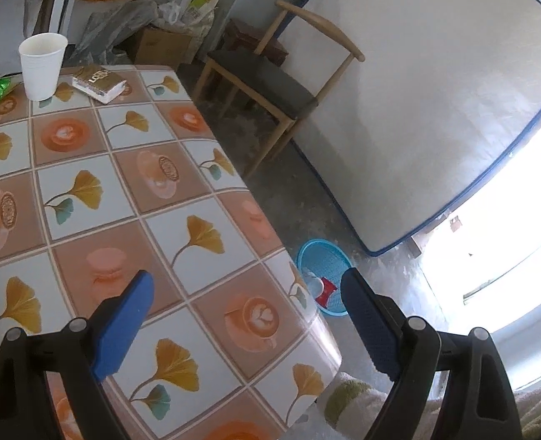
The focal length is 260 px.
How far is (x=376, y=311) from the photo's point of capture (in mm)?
85

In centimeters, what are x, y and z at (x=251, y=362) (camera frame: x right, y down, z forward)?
(-1.5, 13.7, 22.1)

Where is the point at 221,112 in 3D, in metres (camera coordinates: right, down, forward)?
(-0.259, -0.583, 1.298)

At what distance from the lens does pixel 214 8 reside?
130.2cm

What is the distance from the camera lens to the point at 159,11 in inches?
36.06

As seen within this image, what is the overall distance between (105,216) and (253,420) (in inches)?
9.60

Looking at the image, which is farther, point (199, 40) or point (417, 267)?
point (417, 267)

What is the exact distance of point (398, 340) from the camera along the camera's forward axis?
0.070m

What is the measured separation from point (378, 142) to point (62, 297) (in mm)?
1372

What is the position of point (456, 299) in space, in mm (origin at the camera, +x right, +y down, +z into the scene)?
(1801, 775, 1920)

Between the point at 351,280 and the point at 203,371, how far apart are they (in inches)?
6.47

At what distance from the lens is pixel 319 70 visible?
131.4 centimetres

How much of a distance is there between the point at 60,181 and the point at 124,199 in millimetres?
78

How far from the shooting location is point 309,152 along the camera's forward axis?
1.490m

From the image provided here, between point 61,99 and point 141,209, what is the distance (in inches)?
8.97

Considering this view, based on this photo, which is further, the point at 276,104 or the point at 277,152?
the point at 277,152

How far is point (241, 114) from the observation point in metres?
1.434

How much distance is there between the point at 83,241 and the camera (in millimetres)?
192

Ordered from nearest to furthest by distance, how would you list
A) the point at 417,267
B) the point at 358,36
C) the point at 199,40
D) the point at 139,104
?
the point at 139,104 < the point at 358,36 < the point at 199,40 < the point at 417,267

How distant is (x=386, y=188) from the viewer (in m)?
1.255

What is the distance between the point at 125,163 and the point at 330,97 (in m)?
1.324

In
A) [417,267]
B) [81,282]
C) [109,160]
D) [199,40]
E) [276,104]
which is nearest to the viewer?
[81,282]

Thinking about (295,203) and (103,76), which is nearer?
(103,76)
